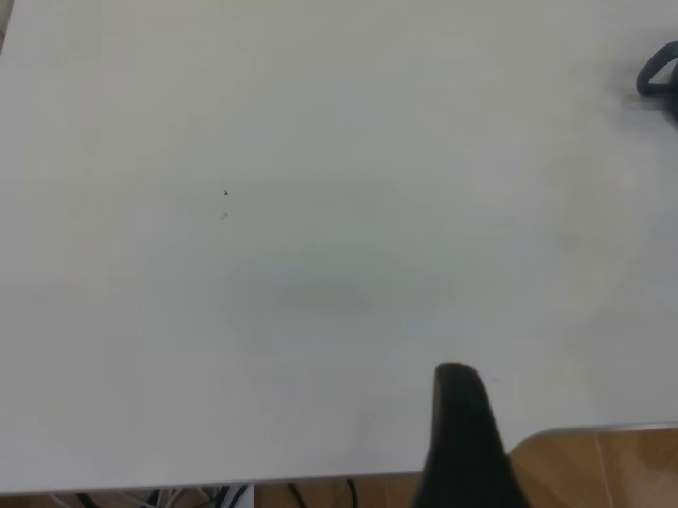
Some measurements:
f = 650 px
I want to know how far the surface at <421, 319> is from the camera. Tell me briefly.
=> Roughly 20.0 in from the viewpoint.
Estimate the camera's range to the surface at <462, 84>. Tell me briefly.
=> Its depth is about 24.1 in.
Where along the depth axis is the surface at <427, 313>, counting from the camera? Tell me briefly.
=> Maybe 20.1 in.
The surface at <318, 345> is how far from the camera? Tell me briefly.
=> I'd say 19.7 in.
camera to the surface at <583, 187> distance pls
Tell me briefly.
=> About 22.0 in from the camera.
From the camera, how far is the surface at <335, 20>? Tell me briefly.
=> The camera is 25.5 in from the surface at <335, 20>.
I want to know how far the surface at <583, 187> is from the surface at <427, 313>. Tell me briefly.
=> About 7.1 in apart.
Estimate the distance between the camera and the surface at <79, 125>. Tell me briefly.
=> Looks like 23.5 in.
